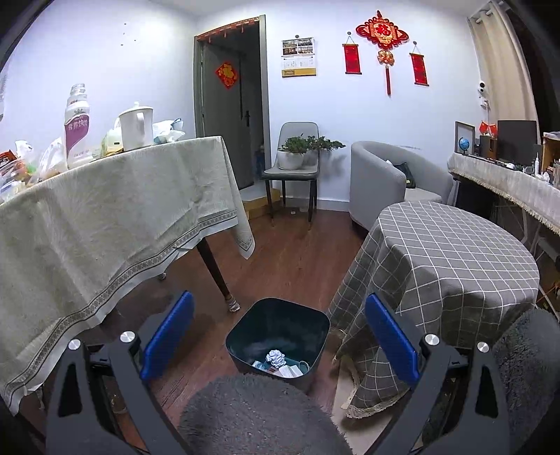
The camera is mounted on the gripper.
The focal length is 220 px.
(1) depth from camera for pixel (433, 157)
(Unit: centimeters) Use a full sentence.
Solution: In camera coordinates, pixel (433, 157) has a depth of 147.8 cm.
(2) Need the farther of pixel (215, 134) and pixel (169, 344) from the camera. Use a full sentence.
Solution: For pixel (215, 134) versus pixel (169, 344), the deeper object is pixel (215, 134).
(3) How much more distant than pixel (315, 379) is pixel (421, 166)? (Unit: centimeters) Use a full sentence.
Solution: Behind pixel (315, 379), at a greater camera distance, sits pixel (421, 166), by 76.1 cm.
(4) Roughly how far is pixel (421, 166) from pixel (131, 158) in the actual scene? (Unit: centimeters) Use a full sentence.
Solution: The vector from pixel (421, 166) to pixel (131, 158) has a length of 177.6 cm.
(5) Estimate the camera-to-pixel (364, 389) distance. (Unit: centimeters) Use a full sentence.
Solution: Pixel (364, 389) sits 35.1 cm from the camera.
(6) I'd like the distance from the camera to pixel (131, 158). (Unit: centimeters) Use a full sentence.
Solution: Pixel (131, 158) has a depth from the camera of 33.8 cm.
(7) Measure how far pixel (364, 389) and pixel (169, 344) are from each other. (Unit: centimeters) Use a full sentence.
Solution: From pixel (364, 389) to pixel (169, 344) it is 46.5 cm.
